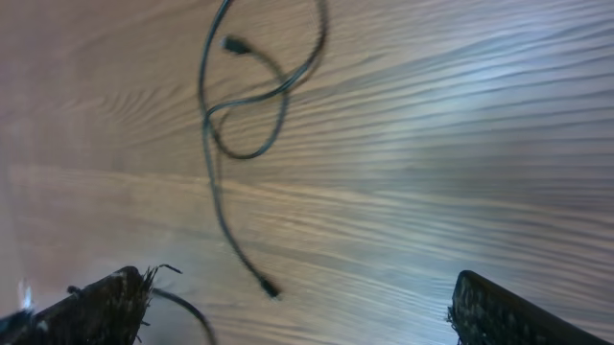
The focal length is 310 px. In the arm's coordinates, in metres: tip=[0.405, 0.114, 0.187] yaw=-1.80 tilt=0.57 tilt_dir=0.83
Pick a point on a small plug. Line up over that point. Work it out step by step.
Small plug: pixel (235, 44)
Where the gripper would land: (418, 179)
Gap right in the picture ≈ -0.198 m
Gap up in the picture ≈ 0.131 m
Picture right, in the arm's axes = (cos(yaw), sin(yaw)) = (cos(-1.80), sin(-1.80)) = (-0.227, -0.974)
Picture up, in the arm's axes = (-sin(yaw), cos(yaw)) = (0.974, -0.227)
Move = gap right × picture right + gap up × picture up = -0.198 × (-0.227, -0.974) + 0.131 × (0.974, -0.227) = (0.173, 0.163) m
Target = tip + move = (0.405, 0.114) + (0.173, 0.163) = (0.578, 0.277) m
Distance to move = √(0.173² + 0.163²) = 0.238 m
Already lined up (within 0.02 m)? 0.238 ≥ 0.02, so no
